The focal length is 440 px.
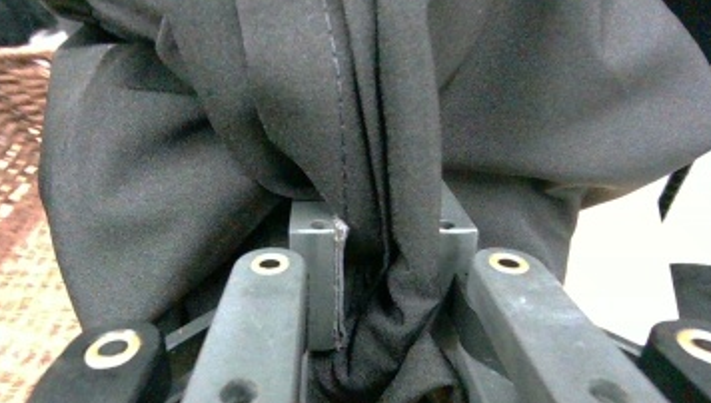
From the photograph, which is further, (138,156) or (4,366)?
(4,366)

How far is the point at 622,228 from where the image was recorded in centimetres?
30.6

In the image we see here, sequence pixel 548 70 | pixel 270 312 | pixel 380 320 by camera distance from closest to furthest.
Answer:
pixel 270 312
pixel 380 320
pixel 548 70

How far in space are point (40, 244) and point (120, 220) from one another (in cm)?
32.8

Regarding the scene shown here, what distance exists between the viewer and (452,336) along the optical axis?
83 mm

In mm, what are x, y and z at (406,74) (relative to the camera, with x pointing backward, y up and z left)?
(-74, 21, -8)

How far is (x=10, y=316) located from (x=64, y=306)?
0.040m

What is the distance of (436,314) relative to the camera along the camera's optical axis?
0.086 meters

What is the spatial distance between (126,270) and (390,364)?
0.194 feet

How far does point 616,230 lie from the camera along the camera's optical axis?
1.003ft

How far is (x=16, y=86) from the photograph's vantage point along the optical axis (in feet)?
1.128

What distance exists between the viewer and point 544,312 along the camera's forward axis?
6.5 centimetres

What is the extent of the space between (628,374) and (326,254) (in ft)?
0.165

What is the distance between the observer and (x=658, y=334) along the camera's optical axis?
0.062 meters

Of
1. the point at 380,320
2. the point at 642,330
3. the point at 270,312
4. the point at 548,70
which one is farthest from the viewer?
the point at 642,330

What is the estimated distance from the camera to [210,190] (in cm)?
9.2

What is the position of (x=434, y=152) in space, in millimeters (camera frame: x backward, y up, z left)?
(-77, 9, -14)

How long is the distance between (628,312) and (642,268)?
0.118 ft

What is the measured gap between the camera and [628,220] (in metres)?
0.310

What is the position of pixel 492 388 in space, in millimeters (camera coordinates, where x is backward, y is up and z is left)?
(-67, -29, -21)

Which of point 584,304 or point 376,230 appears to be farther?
point 584,304

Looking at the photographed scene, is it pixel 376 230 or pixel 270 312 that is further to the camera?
pixel 376 230

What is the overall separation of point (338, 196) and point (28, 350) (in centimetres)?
31.4
